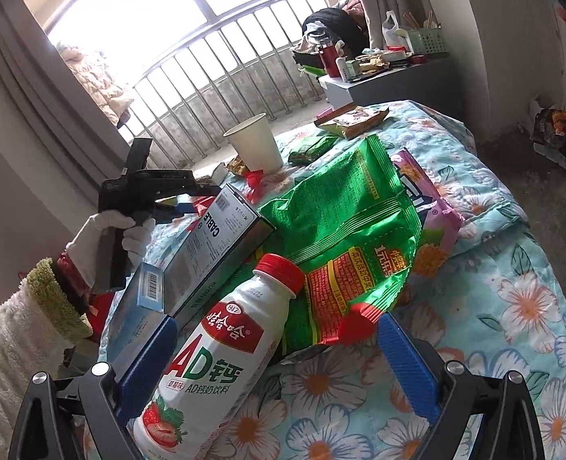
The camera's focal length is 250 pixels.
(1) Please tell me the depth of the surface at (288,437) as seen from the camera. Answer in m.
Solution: 0.138 meters
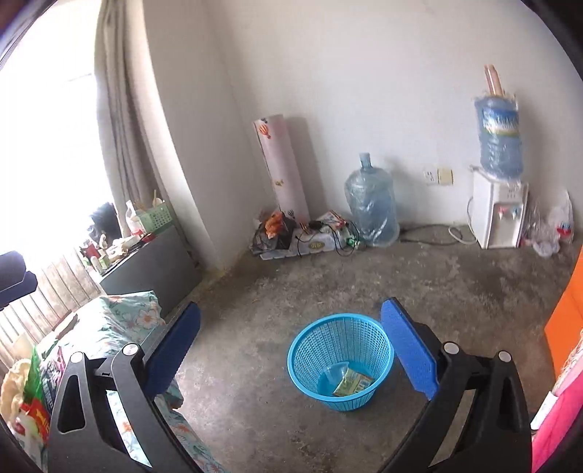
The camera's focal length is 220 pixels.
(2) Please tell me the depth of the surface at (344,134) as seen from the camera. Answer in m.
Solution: 1.180 meters
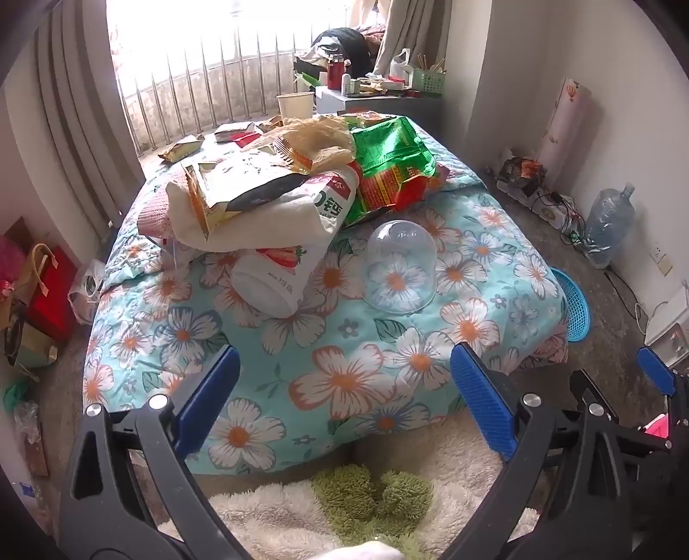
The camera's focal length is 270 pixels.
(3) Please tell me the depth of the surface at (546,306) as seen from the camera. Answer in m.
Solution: 0.238 meters
